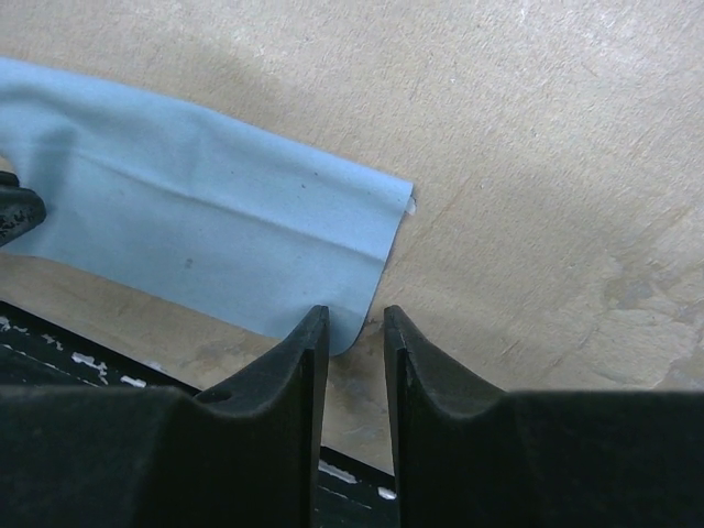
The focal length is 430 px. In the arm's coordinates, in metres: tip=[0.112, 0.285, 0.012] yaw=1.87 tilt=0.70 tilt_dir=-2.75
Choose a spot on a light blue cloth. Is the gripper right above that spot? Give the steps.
Light blue cloth: pixel (226, 219)
Where the gripper would land: (356, 313)
Offset right in the image ≈ -0.043 m
Offset up in the image ≈ 0.032 m
Image right, in the arm's axes = (cos(yaw), sin(yaw)) = (cos(1.87), sin(1.87)) = (-0.295, 0.956)
Image up, in the arm's axes = (-sin(yaw), cos(yaw)) = (-0.956, -0.295)
Move = offset right × image right + offset up × image up = -0.043 × (-0.295, 0.956) + 0.032 × (-0.956, -0.295) = (-0.018, -0.051) m
Goal = tip + move = (0.112, 0.285) + (-0.018, -0.051) = (0.094, 0.234) m
Length of the move = √((-0.018)² + (-0.051)²) = 0.054 m
Lined up (within 0.02 m)? 0.054 ≥ 0.02, so no
